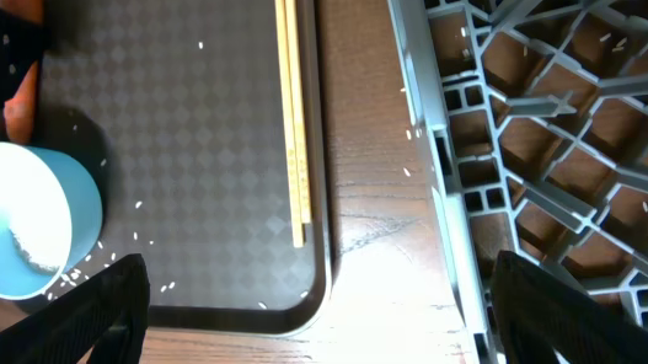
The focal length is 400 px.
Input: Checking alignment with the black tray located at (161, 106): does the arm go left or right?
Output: left
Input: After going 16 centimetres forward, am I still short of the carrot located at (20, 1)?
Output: yes
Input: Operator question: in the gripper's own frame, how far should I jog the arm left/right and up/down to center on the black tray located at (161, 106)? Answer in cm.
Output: left: 12.9 centimetres, down: 3.5 centimetres
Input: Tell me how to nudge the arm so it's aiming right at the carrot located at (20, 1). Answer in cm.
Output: left: 24.2 centimetres, up: 4.1 centimetres
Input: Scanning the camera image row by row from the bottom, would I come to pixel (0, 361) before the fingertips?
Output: yes
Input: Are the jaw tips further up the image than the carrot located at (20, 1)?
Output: no
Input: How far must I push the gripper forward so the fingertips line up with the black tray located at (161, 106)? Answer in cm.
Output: roughly 22.4 centimetres
